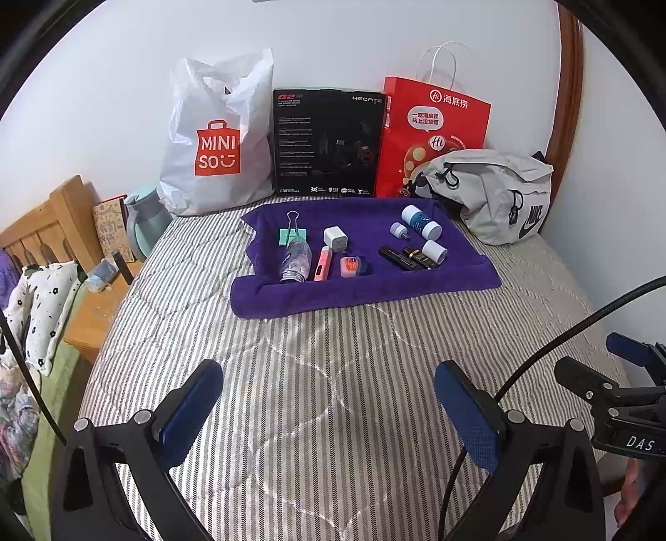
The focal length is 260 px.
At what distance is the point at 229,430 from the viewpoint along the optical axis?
20.3 centimetres

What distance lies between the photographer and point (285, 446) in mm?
198

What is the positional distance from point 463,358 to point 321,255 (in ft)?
0.768

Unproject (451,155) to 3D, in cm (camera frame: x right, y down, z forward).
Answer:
(22.4, -24.5, 38.4)

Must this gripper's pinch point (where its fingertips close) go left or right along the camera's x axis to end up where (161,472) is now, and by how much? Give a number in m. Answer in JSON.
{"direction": "left", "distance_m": 0.043}

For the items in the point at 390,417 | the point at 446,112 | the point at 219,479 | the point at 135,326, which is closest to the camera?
the point at 219,479

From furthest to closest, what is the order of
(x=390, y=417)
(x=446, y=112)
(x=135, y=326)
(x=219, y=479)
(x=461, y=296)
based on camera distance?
(x=446, y=112), (x=461, y=296), (x=135, y=326), (x=390, y=417), (x=219, y=479)

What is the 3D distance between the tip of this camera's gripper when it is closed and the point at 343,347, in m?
0.151

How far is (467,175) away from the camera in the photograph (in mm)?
390

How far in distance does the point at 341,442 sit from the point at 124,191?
815 mm

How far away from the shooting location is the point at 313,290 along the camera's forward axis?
0.965 feet

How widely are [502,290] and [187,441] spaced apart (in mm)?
440

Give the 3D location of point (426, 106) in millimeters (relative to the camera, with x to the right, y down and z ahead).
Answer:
(180, -339, 361)

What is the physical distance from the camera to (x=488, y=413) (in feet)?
0.215

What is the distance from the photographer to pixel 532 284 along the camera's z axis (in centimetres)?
36.4

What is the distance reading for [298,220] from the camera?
0.433 meters

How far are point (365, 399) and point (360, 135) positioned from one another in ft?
1.475

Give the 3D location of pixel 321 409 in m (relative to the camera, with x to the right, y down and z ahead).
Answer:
(-0.007, 0.115, 0.226)

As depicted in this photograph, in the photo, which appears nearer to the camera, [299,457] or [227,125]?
[299,457]

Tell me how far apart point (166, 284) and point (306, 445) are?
0.303 metres

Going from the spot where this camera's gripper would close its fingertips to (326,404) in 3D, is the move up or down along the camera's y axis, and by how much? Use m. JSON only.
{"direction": "down", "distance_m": 0.077}

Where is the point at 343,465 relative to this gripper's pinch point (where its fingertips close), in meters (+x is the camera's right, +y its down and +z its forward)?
(0.012, 0.122, 0.056)

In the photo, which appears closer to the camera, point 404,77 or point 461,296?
point 461,296

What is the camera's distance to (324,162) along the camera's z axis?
1.536 feet

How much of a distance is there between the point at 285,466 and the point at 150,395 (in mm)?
166

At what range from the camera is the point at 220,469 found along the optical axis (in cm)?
17.4
